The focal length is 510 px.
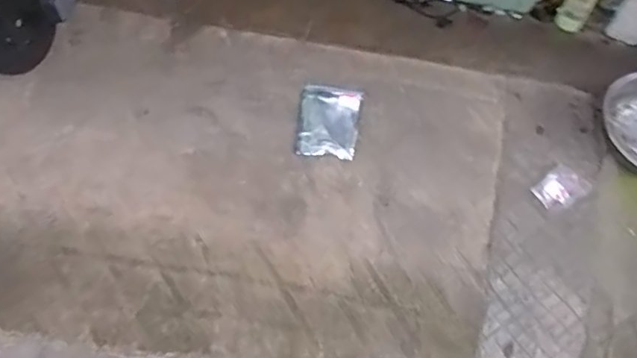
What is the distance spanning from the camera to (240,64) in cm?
165.8

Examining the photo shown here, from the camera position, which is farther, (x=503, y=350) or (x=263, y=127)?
(x=263, y=127)

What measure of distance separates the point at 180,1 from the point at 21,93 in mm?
593

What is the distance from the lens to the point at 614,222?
1.542 metres

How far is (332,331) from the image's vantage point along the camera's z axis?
1379 millimetres

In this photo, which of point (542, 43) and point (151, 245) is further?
point (542, 43)

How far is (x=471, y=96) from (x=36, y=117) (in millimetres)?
1322

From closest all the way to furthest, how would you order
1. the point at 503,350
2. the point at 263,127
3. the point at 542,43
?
the point at 503,350 → the point at 263,127 → the point at 542,43

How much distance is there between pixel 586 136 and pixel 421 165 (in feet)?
1.818

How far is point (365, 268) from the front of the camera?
142.1 cm

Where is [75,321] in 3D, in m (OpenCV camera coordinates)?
(-0.661, 0.389, 1.381)

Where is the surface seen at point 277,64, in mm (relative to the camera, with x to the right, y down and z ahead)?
(-135, -374, 1694)

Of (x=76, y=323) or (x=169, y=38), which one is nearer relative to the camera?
(x=76, y=323)

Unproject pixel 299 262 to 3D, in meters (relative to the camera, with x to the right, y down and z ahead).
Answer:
(-0.052, 0.232, 1.402)

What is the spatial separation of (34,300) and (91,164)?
413mm

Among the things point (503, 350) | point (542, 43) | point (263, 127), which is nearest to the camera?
point (503, 350)

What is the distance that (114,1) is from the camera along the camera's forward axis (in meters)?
1.769

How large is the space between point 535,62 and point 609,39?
1.092 feet

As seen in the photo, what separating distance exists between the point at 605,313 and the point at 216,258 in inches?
43.26

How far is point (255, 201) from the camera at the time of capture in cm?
147.8

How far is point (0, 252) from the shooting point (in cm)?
144.4

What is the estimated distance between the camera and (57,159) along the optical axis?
151.7cm

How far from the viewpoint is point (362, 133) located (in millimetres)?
1549
